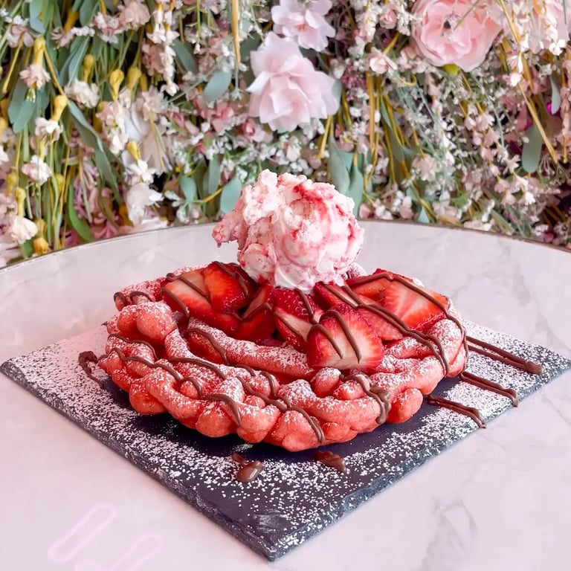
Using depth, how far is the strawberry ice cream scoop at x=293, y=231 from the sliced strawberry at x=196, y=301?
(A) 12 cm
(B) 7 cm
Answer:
B
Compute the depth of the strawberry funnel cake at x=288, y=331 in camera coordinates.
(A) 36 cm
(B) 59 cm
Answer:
B
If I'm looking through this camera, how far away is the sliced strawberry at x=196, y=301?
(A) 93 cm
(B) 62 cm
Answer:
B
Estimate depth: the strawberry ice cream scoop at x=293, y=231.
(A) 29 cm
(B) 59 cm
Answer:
B
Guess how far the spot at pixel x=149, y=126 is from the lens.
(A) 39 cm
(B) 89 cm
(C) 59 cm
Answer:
B
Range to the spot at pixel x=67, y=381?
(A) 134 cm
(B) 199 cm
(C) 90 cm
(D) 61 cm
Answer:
D
